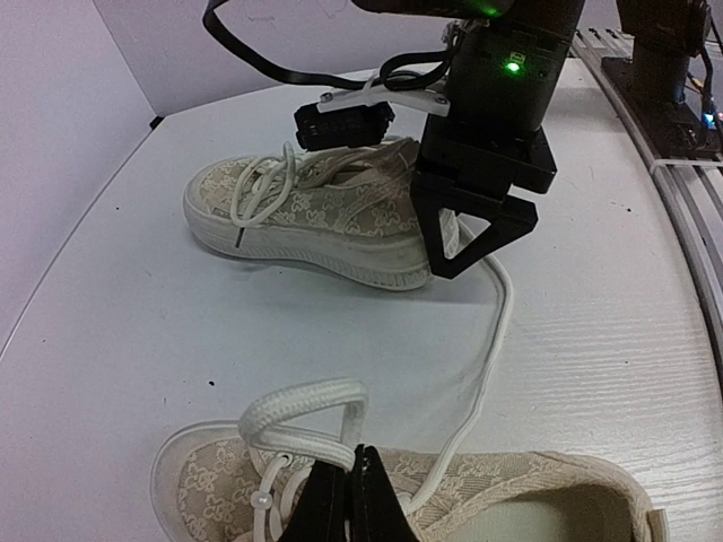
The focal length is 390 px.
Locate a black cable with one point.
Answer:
(294,73)

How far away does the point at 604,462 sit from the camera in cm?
15.2

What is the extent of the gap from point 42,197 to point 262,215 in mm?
454

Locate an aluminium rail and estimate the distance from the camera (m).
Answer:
[678,169], 0.239 m

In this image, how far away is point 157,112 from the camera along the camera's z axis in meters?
0.67

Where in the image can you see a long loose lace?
(501, 326)

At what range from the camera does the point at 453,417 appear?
19.6 centimetres

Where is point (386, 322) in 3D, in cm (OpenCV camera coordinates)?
(2.3, 3.8, 24.7)

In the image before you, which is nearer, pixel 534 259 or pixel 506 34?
pixel 506 34

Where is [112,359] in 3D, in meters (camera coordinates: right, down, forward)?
(-0.213, 0.085, 0.290)

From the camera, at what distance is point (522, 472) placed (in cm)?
11.2

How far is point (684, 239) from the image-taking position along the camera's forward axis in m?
0.21

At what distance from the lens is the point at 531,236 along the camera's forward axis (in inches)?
10.12

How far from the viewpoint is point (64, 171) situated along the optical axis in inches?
19.16

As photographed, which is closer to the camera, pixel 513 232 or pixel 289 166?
pixel 513 232

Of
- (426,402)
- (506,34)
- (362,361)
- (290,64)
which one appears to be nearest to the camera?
(506,34)

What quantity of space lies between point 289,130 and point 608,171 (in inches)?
13.83

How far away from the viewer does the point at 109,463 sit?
8.84 inches

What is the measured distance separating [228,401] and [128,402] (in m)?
0.10
